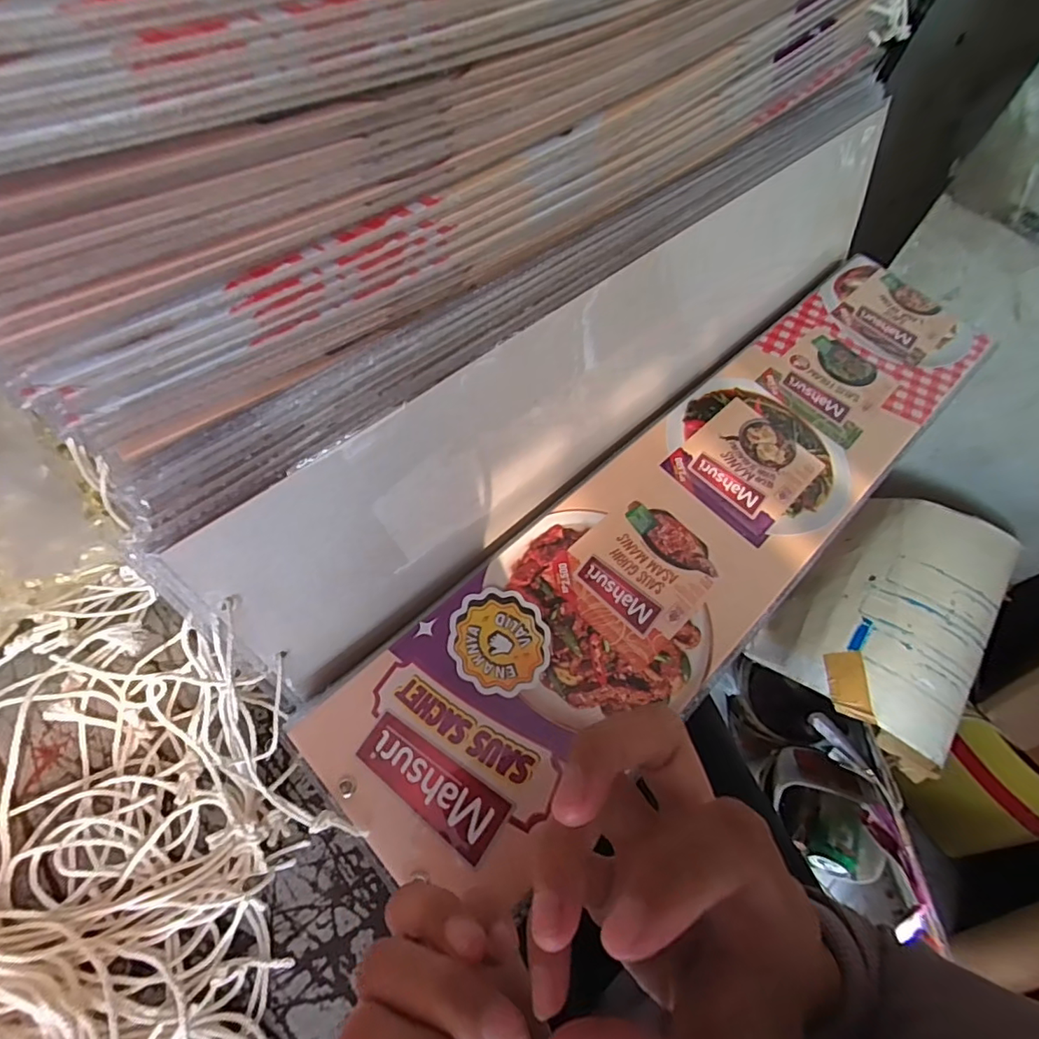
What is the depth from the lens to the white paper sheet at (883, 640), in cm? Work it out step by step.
Edges: (982, 519), (839, 710)
True size parallel to the image plane ~ 33.7 cm
Size in the image = sqrt((982 - 839)**2 + (710 - 519)**2) = 239 px
Focal length ~ 550 px
Depth = focal length * true size / size in the image = 550 * 33.7 / 239 = 77.6 cm
